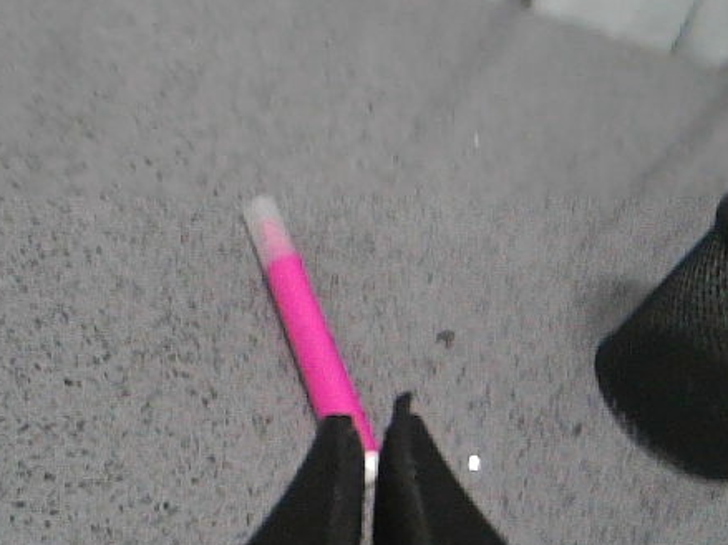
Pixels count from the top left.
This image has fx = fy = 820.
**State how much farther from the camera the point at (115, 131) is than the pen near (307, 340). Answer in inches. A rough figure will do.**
About 2 inches

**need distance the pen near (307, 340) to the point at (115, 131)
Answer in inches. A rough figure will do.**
About 5 inches

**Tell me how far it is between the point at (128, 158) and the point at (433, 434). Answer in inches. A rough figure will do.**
About 7 inches

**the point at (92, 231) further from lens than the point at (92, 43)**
No

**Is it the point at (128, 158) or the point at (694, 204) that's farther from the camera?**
The point at (694, 204)

